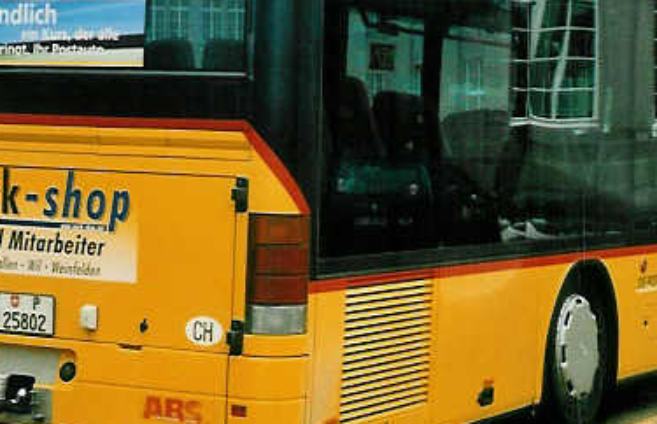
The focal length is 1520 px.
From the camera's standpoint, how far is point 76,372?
22.2 feet

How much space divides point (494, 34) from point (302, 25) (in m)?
1.82

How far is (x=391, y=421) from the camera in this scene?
7.21 metres

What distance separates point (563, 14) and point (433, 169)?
1.82 m

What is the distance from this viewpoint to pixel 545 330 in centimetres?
874

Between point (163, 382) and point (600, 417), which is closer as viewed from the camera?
point (163, 382)

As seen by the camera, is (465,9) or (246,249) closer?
(246,249)

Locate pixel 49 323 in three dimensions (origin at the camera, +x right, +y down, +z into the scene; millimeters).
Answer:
(-1253, 500, 6809)

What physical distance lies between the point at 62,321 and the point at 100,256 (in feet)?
1.16

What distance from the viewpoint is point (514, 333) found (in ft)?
27.4

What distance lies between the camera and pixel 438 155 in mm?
7510

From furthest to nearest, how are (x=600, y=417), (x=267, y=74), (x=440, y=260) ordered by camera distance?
(x=600, y=417) → (x=440, y=260) → (x=267, y=74)

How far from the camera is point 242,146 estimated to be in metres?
6.46

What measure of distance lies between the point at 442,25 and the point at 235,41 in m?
1.41

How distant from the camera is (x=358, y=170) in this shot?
6.87m

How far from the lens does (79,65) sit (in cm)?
675

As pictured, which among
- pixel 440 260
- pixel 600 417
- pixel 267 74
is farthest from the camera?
pixel 600 417

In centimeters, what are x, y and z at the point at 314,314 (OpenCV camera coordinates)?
(-6, 44, 661)

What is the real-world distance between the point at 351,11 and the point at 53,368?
6.87ft

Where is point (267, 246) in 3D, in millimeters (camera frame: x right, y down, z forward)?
(-261, 144, 6452)

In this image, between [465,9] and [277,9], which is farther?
[465,9]

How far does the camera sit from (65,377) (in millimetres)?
6802

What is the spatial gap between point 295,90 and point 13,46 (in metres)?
1.38
